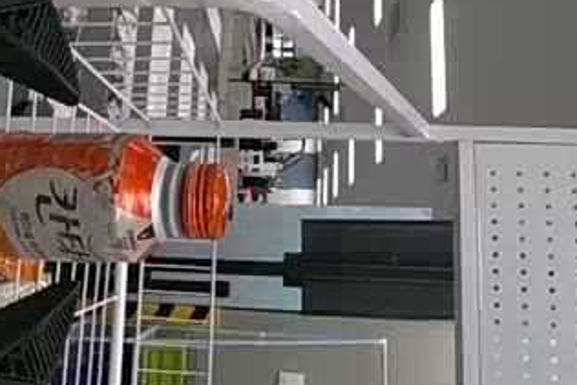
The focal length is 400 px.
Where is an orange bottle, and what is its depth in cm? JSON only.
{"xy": [62, 197], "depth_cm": 17.1}
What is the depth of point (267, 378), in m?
1.969
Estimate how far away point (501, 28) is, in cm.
302.5
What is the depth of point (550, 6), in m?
2.518
